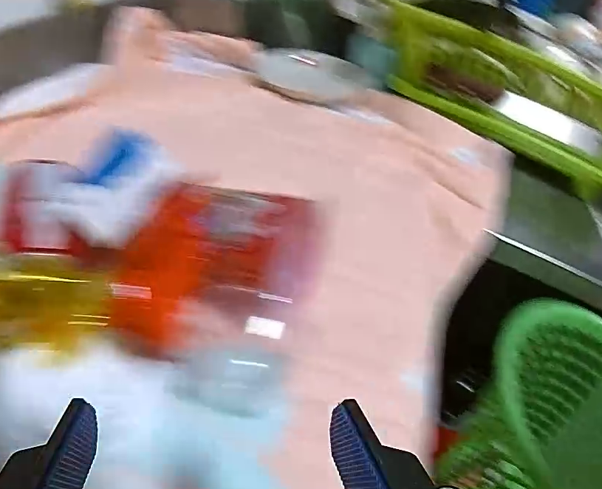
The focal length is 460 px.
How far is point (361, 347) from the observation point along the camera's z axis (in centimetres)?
28.8

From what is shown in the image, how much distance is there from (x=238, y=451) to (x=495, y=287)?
0.391m

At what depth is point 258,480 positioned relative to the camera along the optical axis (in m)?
0.204

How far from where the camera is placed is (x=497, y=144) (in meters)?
0.559

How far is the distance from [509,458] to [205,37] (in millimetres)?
688

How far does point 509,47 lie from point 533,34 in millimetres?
180

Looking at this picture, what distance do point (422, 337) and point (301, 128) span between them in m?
0.310

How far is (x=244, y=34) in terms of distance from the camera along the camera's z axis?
0.697m

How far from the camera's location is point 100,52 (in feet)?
1.952

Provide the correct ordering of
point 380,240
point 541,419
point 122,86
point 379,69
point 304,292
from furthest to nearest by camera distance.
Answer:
1. point 379,69
2. point 122,86
3. point 541,419
4. point 380,240
5. point 304,292

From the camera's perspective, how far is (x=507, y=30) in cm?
58.7

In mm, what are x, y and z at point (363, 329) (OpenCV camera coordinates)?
(42, 55, 301)

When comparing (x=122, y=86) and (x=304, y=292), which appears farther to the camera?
(x=122, y=86)

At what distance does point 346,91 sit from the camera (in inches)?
25.05

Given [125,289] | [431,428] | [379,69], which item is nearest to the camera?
[125,289]

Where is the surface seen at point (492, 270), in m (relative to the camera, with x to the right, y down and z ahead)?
(0.219, 0.025, 0.489)

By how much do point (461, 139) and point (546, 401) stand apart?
0.349 metres

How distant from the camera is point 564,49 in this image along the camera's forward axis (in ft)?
1.948

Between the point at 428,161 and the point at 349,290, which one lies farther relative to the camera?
the point at 428,161

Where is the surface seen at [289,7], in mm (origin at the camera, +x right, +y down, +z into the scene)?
(-3, -404, 708)

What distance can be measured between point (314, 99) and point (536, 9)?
0.562 metres

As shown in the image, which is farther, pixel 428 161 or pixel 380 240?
pixel 428 161

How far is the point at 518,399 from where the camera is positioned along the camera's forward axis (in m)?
0.324
